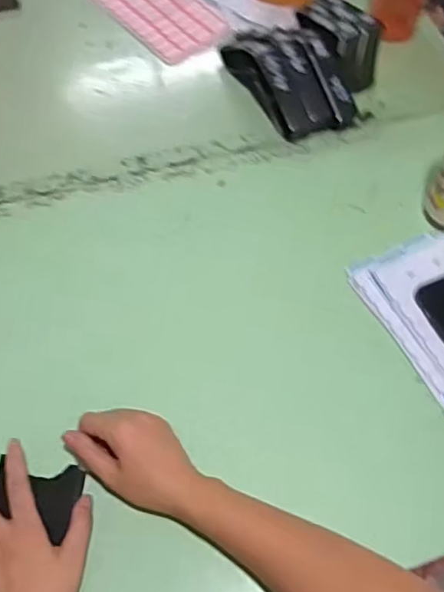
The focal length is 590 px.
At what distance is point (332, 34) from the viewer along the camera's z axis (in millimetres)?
767

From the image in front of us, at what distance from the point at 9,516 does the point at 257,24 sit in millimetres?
723

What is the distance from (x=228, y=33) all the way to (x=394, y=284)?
480mm

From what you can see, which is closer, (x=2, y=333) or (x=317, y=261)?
(x=2, y=333)

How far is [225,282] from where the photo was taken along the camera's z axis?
648 mm

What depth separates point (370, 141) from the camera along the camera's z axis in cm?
77.7

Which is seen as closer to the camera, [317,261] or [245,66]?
[317,261]

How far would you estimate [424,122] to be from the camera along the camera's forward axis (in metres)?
0.790

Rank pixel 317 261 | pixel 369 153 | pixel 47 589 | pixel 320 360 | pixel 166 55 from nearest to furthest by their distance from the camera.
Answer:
pixel 47 589, pixel 320 360, pixel 317 261, pixel 369 153, pixel 166 55

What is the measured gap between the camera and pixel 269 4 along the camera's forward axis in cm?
91.9

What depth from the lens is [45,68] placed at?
0.843 meters

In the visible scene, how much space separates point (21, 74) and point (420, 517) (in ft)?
2.448

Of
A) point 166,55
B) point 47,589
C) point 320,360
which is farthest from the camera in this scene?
point 166,55

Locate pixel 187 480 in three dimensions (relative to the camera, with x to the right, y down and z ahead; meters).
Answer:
(-0.029, 0.161, 0.504)

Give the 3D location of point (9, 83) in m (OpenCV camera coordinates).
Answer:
(-0.279, -0.278, 0.830)

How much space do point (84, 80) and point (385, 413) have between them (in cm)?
59.6

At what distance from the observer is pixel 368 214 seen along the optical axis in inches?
27.82

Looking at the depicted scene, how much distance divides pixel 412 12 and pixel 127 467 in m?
0.740

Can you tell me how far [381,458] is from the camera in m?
0.561

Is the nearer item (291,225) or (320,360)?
(320,360)

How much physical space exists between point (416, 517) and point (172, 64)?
67.3cm

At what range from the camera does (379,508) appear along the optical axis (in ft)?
1.766

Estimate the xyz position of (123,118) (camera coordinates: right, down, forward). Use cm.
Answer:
(-12.7, -23.1, 80.5)
